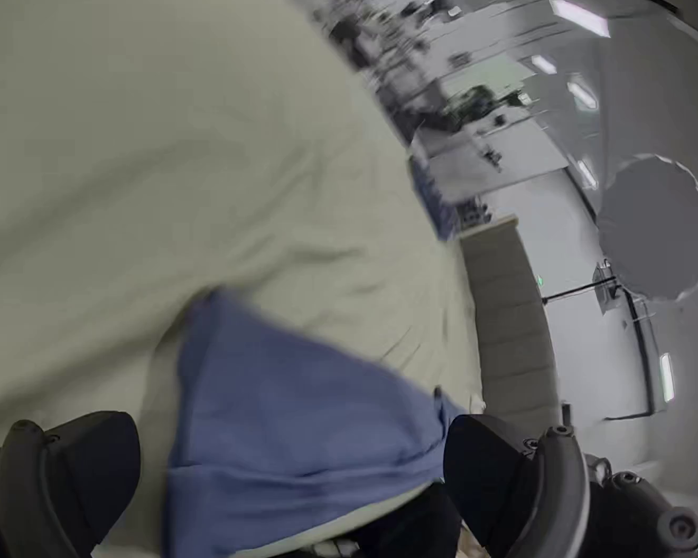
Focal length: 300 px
Prompt: Relative to the camera, is the surface at (441,116) nearer than the surface at (181,101)?
Response: no

Prompt: What's the depth of the surface at (173,248) in this frame (centimetres)? A rough figure will do. Number only.
Response: 12

Prompt: What's the depth to the surface at (436,37) (centimetres)? A rough figure will do. Number only.
Response: 299

Prompt: camera to the surface at (205,355) distance pls
Give it in centimetres. A rough figure will do. Number only.
Response: 12

